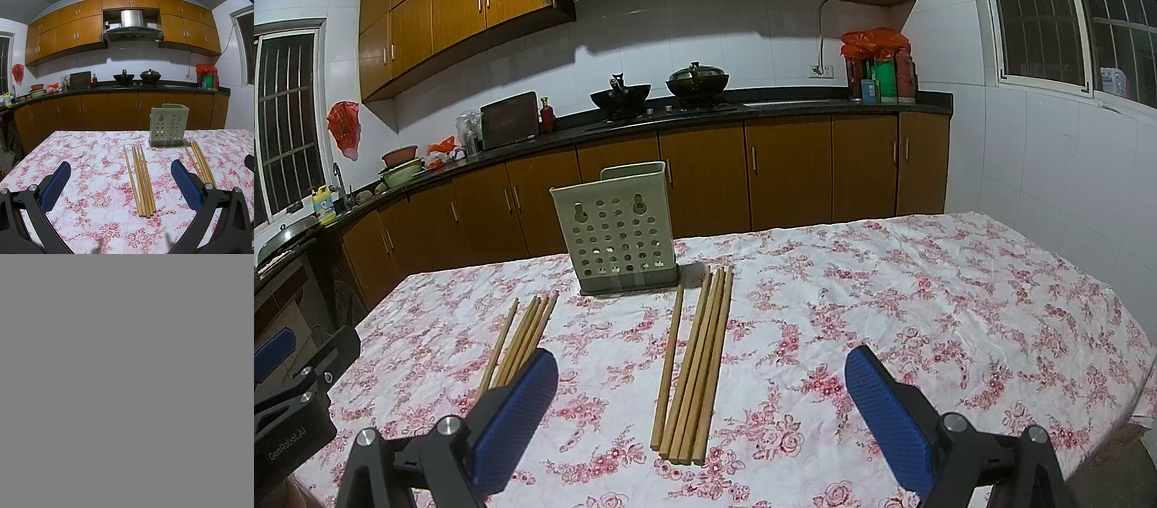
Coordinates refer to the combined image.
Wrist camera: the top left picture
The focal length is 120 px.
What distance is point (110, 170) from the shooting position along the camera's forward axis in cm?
31.5

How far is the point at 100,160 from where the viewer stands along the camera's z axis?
0.358m

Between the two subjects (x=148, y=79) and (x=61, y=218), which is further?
(x=148, y=79)

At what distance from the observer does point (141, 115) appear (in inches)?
62.88

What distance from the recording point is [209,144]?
41.7cm

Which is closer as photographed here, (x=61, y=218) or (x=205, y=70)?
(x=61, y=218)

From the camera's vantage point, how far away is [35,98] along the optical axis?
1544 millimetres

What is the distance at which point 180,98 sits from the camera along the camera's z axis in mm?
1493

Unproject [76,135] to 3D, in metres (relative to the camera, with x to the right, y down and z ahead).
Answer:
(-0.234, 0.039, 0.524)

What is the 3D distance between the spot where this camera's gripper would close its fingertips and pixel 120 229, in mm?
150

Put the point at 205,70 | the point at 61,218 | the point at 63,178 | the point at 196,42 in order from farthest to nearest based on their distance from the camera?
1. the point at 205,70
2. the point at 196,42
3. the point at 61,218
4. the point at 63,178

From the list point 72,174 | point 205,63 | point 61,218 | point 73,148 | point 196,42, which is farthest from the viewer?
point 205,63

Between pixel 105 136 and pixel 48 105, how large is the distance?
1579 mm

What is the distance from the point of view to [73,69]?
1.894 m

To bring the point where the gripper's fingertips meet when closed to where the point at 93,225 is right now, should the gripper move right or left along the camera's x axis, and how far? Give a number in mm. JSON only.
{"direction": "left", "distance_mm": 52}

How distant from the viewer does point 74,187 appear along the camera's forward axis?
246mm

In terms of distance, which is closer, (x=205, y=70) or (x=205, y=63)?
(x=205, y=70)

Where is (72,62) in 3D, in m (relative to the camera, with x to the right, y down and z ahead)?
(-0.991, -1.215, 1.848)

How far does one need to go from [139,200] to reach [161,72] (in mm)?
2078

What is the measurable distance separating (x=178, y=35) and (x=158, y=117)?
1.792 m

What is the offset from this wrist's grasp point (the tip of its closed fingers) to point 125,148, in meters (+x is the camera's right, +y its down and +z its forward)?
(0.002, 0.042, 0.294)

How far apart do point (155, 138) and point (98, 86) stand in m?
1.833

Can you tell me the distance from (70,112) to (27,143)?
805mm

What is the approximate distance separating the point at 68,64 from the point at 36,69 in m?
0.871

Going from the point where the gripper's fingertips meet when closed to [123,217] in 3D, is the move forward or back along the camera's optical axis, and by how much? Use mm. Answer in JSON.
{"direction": "forward", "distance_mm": 52}

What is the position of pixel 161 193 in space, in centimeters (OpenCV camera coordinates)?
(8.0, 14.9, 23.7)

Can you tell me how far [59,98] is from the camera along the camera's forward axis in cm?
153.3
